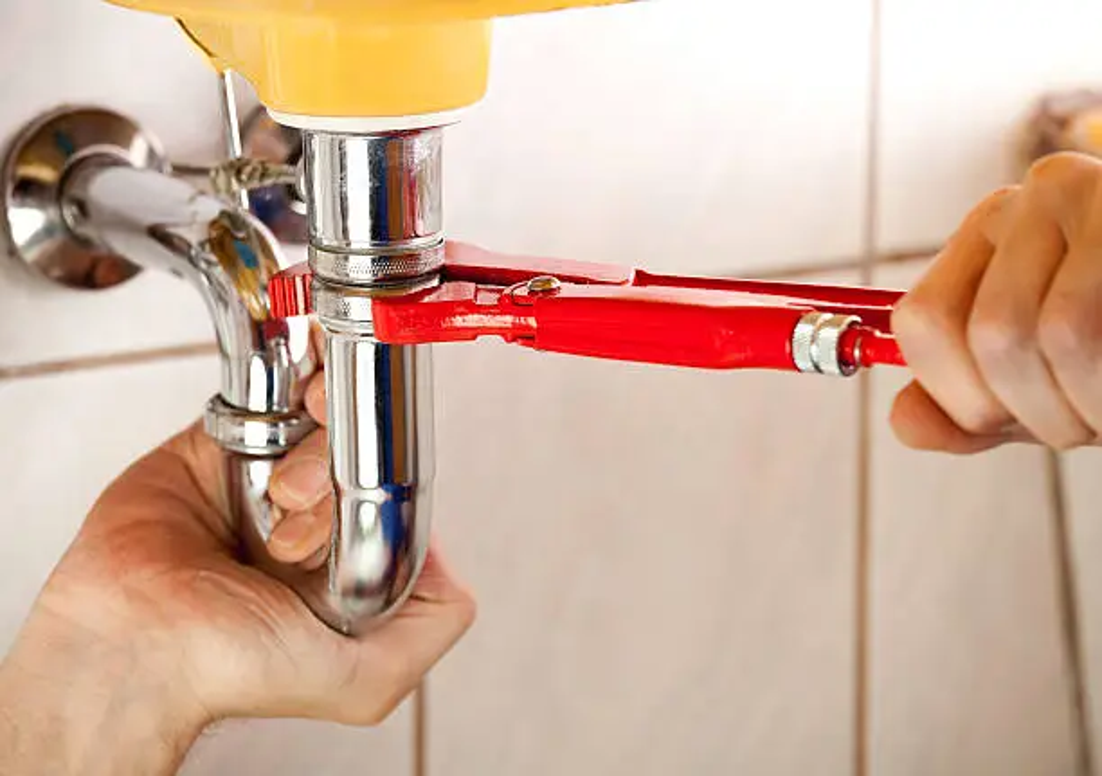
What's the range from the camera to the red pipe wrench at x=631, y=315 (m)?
Estimated at 0.810 metres.

